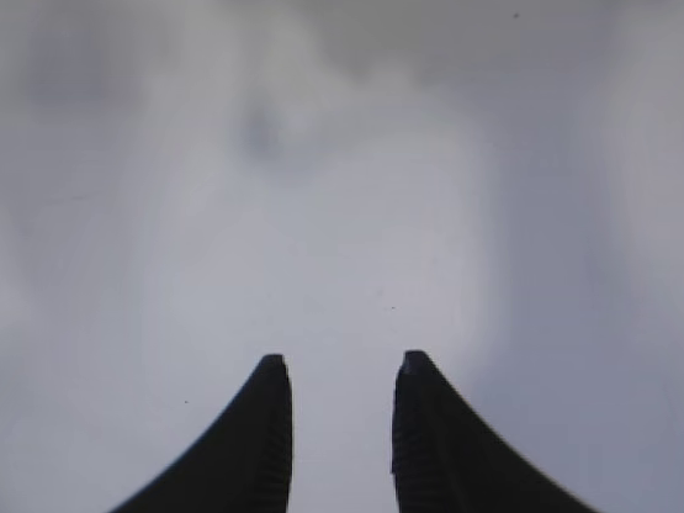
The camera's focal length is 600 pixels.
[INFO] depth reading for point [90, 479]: 0.35 m
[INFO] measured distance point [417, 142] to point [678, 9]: 0.12 m
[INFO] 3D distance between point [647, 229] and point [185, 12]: 0.23 m
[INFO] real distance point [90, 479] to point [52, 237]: 0.14 m
